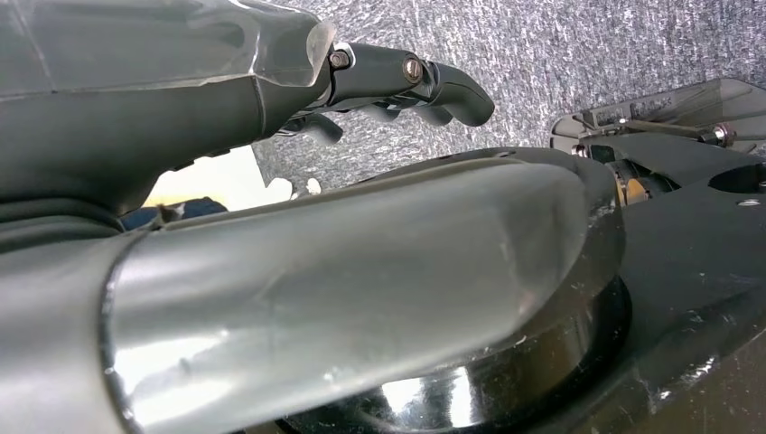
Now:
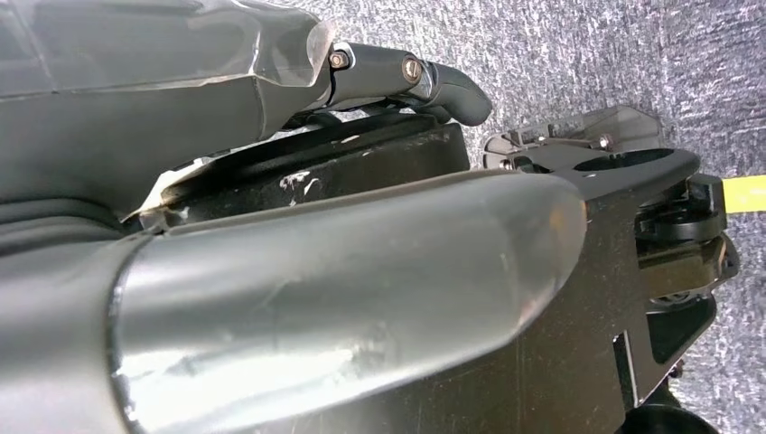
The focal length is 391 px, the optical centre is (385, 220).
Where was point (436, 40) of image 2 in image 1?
[497, 10]
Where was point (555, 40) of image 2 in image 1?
[643, 3]
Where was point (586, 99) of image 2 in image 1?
[679, 71]
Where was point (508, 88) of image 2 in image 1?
[581, 62]
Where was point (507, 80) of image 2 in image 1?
[580, 54]
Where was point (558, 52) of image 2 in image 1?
[646, 18]
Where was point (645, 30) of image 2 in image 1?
out of view
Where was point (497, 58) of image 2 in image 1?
[569, 28]
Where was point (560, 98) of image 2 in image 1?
[645, 71]
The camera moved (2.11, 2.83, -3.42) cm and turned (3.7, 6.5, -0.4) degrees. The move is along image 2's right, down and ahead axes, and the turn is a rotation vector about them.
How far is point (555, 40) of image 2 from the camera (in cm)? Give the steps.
Match in image 1: (643, 3)
Lens distortion: small
Corrected for the turn = (643, 3) rotated by (-3.7, -6.5, 0.4) degrees = (578, 49)
Shift in x = 578 - 555 = 23 px
Pixels from centre = 578 - 385 = 193 px
Depth = (focal length * move right - pixels from centre * move ahead) / shift = (391 * 2.11 - 193 * (-3.42)) / 23 = (825.01 - (-660.06)) / 23 = 1485.07 / 23 = 64.6 cm
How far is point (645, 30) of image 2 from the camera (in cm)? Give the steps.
Match in image 1: out of view, so can't triangulate
Estimated depth ≈ 58.0 cm
